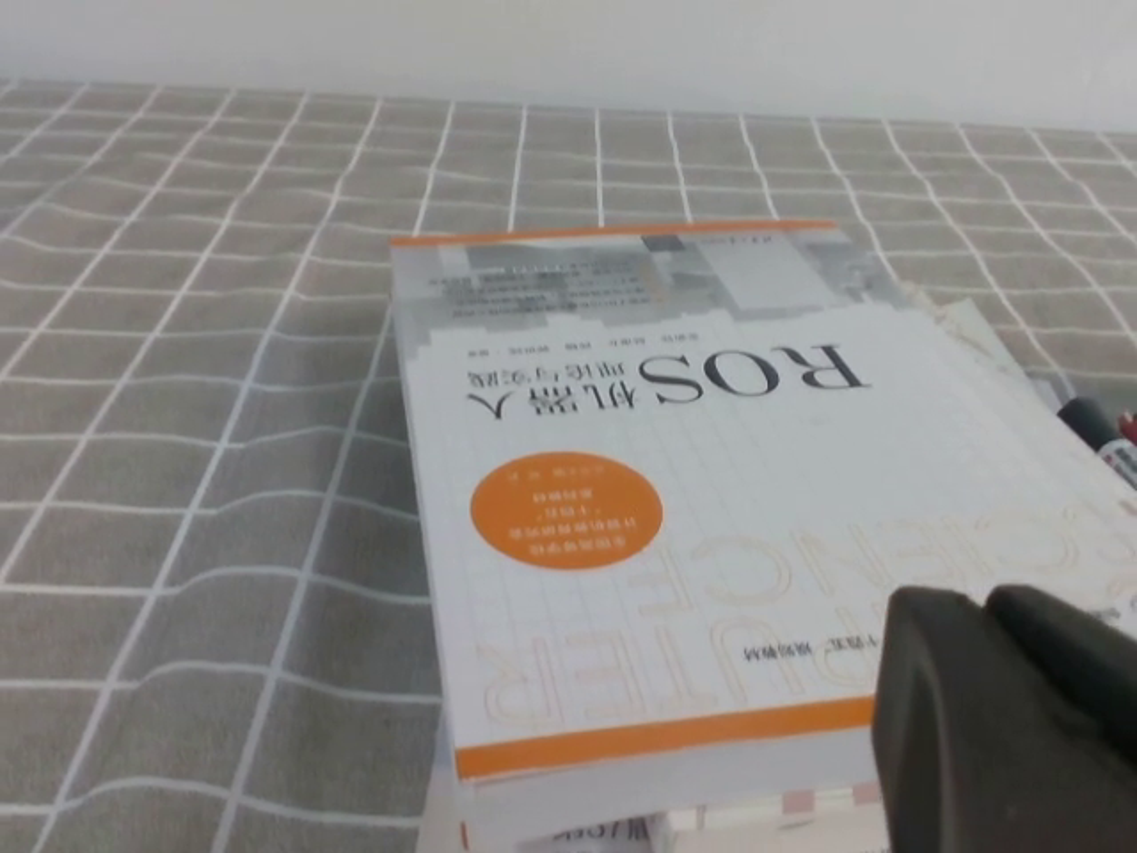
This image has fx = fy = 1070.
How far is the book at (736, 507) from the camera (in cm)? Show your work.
Physical size ≈ 19.6 cm
Opposite edges: (426, 548), (1097, 461)
Apparent size = √((1097 - 426)² + (548 - 461)²) = 677 px
Distance = focal length · physical size / apparent size = 1070 · 19.6 / 677 = 31.0 cm
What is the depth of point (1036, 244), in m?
0.563
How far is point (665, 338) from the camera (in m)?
0.364
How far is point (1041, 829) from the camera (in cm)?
7.1
